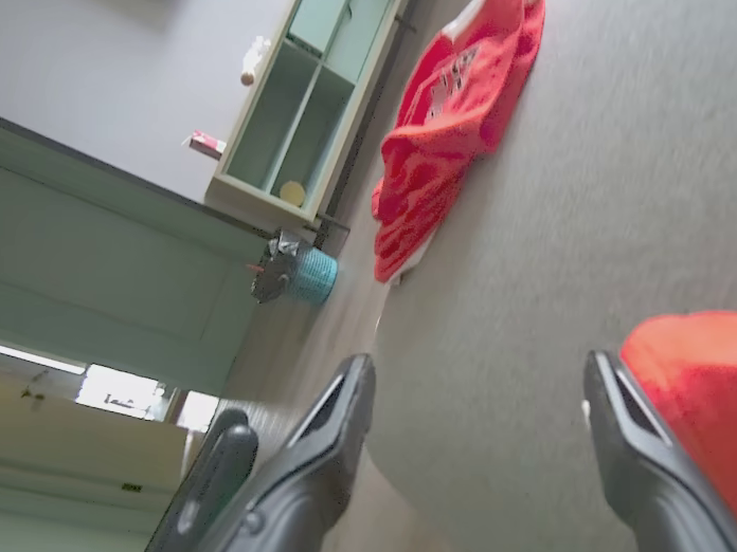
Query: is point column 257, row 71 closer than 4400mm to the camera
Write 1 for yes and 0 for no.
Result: 1
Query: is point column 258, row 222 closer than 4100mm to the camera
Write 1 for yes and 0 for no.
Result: 1
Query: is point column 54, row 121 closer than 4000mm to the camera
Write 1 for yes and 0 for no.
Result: 1
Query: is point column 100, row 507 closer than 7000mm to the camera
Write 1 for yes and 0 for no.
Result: 1
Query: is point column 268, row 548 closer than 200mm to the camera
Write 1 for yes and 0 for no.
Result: 1
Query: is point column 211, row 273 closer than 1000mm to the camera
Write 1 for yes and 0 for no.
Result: 0
